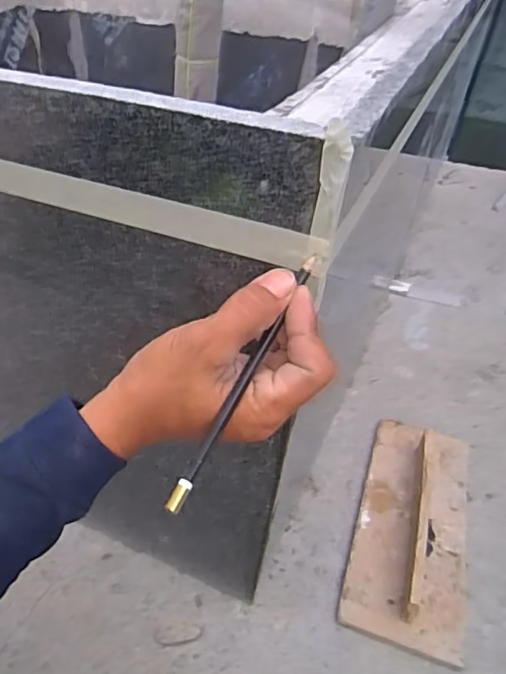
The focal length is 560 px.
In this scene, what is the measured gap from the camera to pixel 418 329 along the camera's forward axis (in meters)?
1.062

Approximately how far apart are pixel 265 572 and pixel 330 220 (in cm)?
45.8

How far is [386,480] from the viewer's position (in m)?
0.751

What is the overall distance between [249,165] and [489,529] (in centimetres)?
60.6

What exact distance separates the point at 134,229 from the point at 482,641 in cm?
56.5

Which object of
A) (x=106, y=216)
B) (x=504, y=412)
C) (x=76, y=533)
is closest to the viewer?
(x=106, y=216)

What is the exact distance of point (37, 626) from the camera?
544 millimetres

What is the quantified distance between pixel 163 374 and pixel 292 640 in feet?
1.365

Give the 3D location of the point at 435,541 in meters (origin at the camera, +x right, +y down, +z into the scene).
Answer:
(0.218, 0.251, 0.687)

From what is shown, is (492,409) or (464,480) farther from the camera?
(492,409)

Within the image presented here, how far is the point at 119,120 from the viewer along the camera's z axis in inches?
13.50

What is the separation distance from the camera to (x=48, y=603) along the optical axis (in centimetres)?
56.6

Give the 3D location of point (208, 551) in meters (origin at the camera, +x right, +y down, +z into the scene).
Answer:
(-0.049, 0.233, 0.577)

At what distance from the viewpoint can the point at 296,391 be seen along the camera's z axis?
0.307 m

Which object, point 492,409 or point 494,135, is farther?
point 494,135

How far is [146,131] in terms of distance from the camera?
1.121 feet

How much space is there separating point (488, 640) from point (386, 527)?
0.504 ft

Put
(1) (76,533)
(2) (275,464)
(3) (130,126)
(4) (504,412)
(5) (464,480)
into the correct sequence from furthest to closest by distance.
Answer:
(4) (504,412), (5) (464,480), (1) (76,533), (2) (275,464), (3) (130,126)

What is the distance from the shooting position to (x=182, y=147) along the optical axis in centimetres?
33.9

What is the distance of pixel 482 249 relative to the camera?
52.53 inches

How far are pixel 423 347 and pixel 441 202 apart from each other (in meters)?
0.644

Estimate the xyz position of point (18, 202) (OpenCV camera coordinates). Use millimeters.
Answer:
(-176, -99, 409)

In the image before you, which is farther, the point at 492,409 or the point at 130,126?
the point at 492,409
